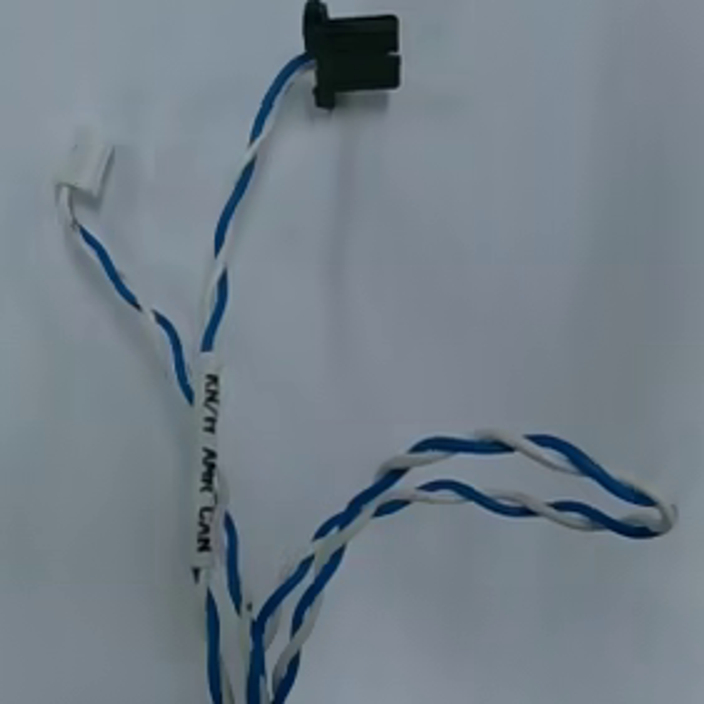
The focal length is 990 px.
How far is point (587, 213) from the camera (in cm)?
11.9
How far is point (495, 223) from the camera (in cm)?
12.0
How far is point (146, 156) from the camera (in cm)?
12.3
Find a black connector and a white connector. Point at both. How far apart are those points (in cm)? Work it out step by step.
Black connector: at (350, 48), depth ≈ 11.4 cm
White connector: at (86, 161), depth ≈ 12.4 cm
Difference across the image ≈ 3.4 cm
Depth difference = 12.4 - 11.4 = 1.0 cm
Total distance = sqrt(difference across the image^2 + depth difference^2) = sqrt(3.4^2 + 1.0^2) = 3.5 cm
